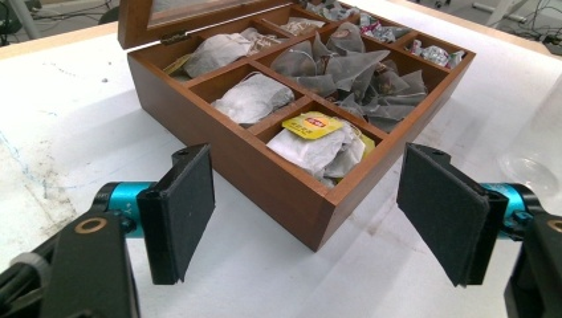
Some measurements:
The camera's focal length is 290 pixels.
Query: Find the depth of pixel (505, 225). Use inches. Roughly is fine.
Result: 3 inches, roughly.
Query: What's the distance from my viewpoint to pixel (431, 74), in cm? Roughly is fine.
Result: Around 26 centimetres.
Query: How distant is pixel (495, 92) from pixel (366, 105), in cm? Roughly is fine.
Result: Estimated: 21 centimetres.
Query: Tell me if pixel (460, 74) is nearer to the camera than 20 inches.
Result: yep
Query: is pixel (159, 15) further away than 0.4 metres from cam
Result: nope
